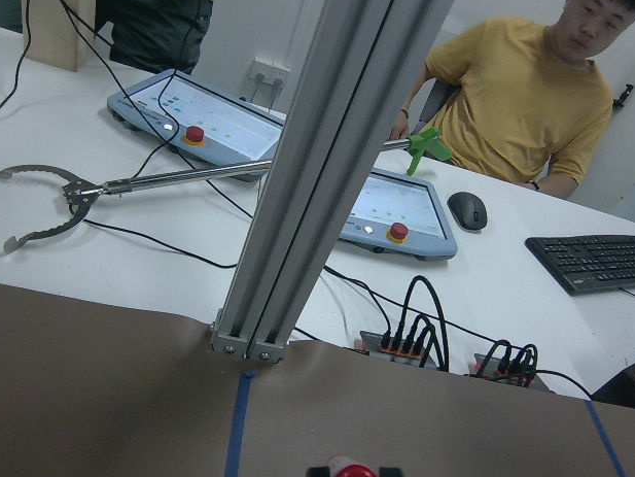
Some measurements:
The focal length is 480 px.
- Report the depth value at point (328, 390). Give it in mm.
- 427 millimetres.
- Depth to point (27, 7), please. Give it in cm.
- 81.3 centimetres.
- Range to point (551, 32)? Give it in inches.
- 47.6 inches.
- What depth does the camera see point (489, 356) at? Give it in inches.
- 26.0 inches.
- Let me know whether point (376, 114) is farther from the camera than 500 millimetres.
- No.
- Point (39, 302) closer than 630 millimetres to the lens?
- Yes.
